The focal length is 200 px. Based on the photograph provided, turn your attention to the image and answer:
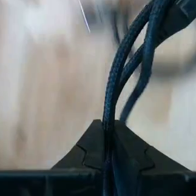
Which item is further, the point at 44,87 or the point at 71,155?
the point at 44,87

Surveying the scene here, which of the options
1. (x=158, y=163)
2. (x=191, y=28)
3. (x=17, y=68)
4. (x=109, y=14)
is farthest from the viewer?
(x=191, y=28)

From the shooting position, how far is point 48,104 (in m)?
0.218

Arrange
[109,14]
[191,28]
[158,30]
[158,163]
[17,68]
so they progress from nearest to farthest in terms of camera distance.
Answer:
[158,163]
[158,30]
[17,68]
[109,14]
[191,28]

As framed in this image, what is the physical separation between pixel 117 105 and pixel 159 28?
0.150 meters

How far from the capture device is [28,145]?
0.215 metres

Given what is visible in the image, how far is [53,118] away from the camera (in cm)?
22.0

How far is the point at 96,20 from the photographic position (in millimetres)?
227

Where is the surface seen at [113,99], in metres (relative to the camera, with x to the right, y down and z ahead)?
(0.008, 0.001, 0.097)

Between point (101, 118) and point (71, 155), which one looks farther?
point (101, 118)

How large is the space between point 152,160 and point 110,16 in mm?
203

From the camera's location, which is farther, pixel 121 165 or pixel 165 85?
pixel 165 85

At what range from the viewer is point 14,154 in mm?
212

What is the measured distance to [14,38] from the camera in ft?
0.683

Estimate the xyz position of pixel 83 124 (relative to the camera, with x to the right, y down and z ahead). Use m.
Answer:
(-0.017, 0.031, 0.228)

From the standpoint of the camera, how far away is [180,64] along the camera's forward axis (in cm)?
25.2

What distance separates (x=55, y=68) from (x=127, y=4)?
115 millimetres

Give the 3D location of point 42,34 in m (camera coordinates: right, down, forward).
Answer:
(-0.062, -0.071, 0.214)

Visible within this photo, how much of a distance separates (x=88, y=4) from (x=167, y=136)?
0.611 ft

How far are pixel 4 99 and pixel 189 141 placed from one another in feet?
0.757

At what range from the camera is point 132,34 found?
0.095 metres

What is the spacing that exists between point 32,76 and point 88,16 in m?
0.094

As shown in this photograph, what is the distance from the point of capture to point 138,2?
23.8cm
